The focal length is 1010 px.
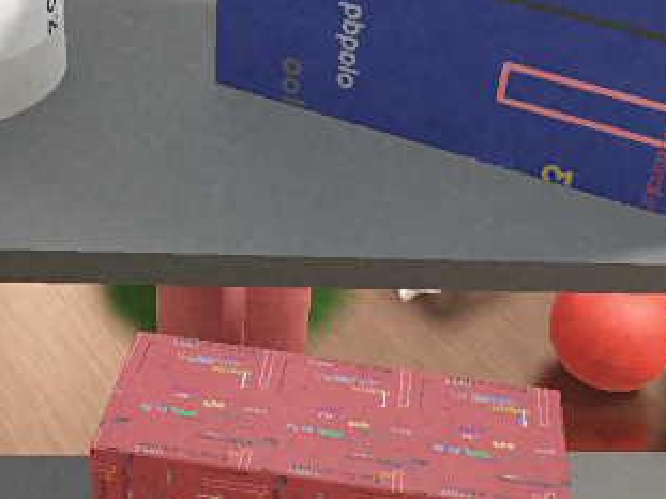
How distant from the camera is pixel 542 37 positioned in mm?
218

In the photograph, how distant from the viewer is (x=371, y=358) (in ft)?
1.831

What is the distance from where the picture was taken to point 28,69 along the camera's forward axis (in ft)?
0.784

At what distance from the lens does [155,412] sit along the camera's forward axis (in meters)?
0.385

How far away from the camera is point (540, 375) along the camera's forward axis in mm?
559

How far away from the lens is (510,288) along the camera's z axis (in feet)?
0.714

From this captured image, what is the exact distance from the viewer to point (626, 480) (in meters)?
0.494

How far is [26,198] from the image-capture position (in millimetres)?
216
